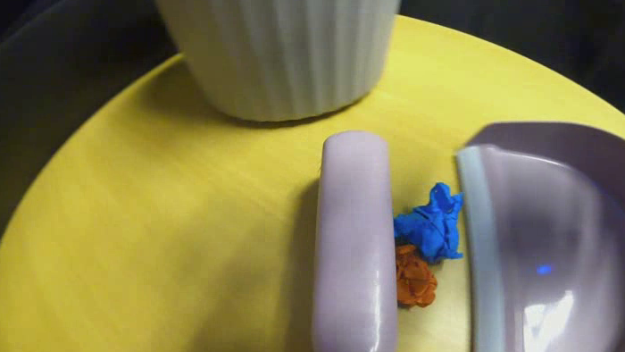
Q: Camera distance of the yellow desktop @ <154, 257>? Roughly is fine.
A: Close to 19 cm.
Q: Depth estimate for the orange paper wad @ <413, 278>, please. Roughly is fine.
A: Approximately 14 cm.
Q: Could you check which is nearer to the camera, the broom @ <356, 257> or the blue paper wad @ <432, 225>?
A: That would be the broom.
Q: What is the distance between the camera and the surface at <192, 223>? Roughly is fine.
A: It's roughly 20 cm from the lens.
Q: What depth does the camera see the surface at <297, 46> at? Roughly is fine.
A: Roughly 18 cm.
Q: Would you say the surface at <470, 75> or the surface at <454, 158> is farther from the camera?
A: The surface at <470, 75>, by depth.
